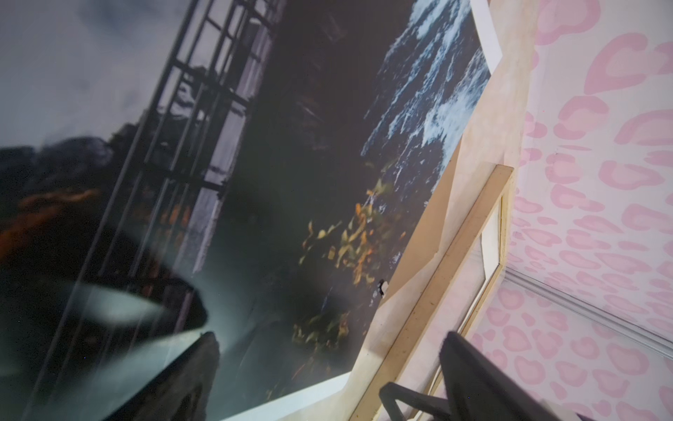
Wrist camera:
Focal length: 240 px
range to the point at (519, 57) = 24.5 centimeters.
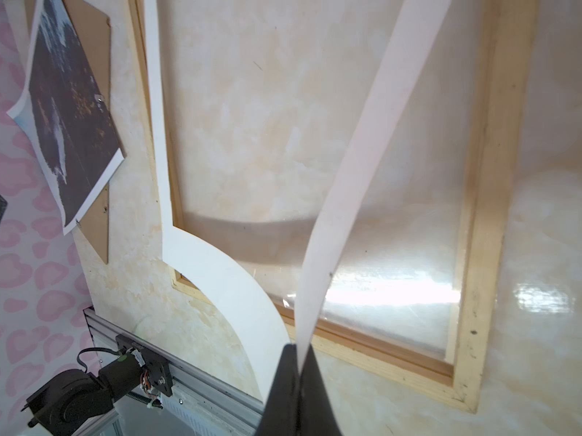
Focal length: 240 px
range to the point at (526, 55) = 11.2 centimeters.
